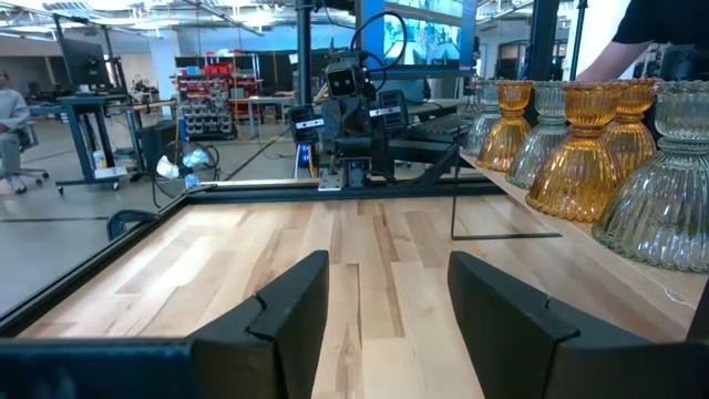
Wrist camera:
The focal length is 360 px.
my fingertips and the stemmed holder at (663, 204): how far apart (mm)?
The distance from the fingertips to the stemmed holder at (663, 204) is 174mm.
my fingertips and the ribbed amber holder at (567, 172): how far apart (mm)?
The distance from the fingertips to the ribbed amber holder at (567, 172) is 212mm.
